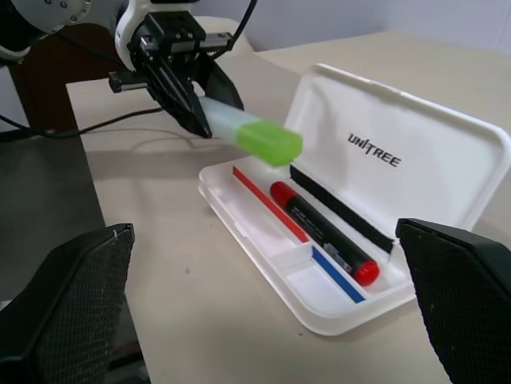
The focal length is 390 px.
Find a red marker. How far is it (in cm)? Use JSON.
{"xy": [325, 232], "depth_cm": 27.8}
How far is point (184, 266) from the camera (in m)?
0.279
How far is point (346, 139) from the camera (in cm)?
31.9
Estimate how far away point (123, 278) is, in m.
0.092
